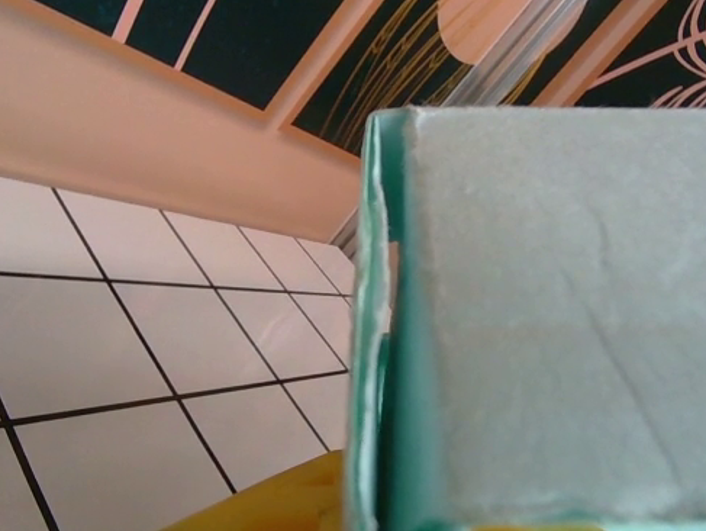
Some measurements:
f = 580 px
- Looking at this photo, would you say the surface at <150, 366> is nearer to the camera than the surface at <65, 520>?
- nope
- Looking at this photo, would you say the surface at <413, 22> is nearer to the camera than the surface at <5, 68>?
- nope
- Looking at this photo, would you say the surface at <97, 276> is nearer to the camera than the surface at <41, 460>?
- nope
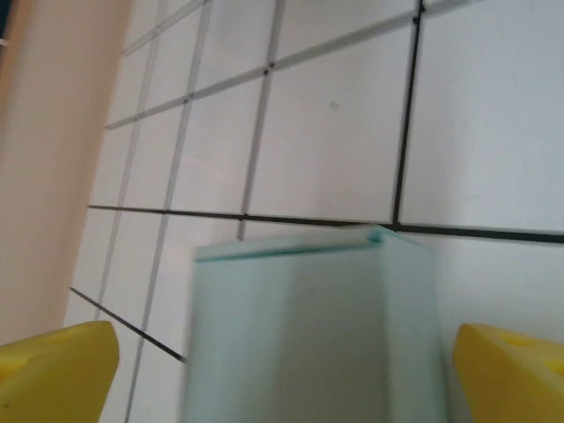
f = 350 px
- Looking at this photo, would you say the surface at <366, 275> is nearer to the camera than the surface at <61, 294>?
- yep
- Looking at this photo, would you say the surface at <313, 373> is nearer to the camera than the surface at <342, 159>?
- yep
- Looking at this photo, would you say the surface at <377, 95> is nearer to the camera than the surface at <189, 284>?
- yep
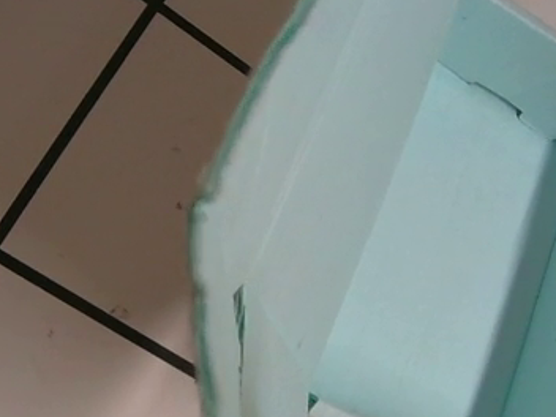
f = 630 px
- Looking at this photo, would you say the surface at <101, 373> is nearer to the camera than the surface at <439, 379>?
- yep
